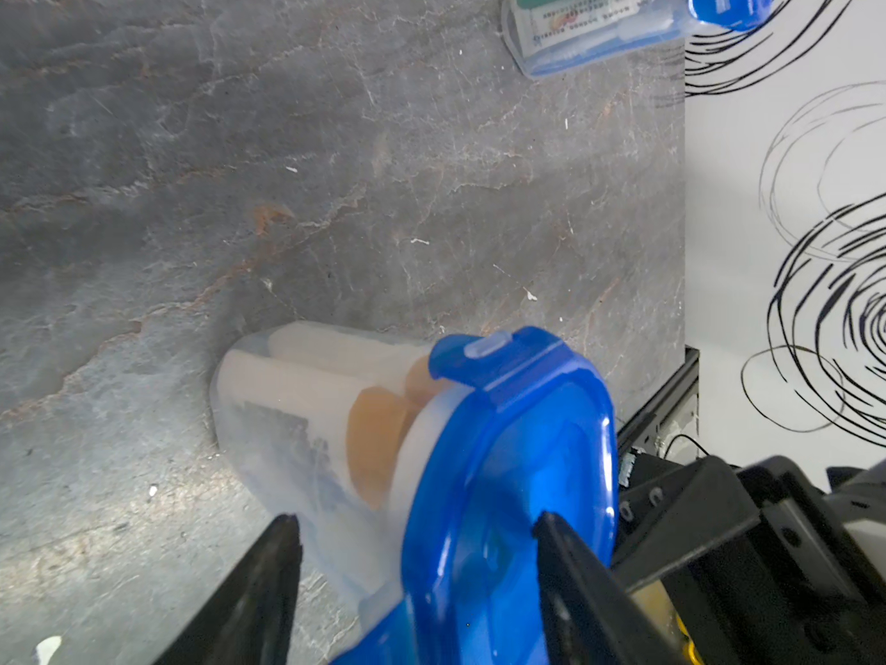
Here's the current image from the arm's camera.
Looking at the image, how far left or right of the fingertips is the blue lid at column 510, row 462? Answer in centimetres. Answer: 2.1 centimetres right, approximately.
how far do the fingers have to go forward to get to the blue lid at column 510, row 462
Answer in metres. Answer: The blue lid at column 510, row 462 is 0.005 metres ahead.
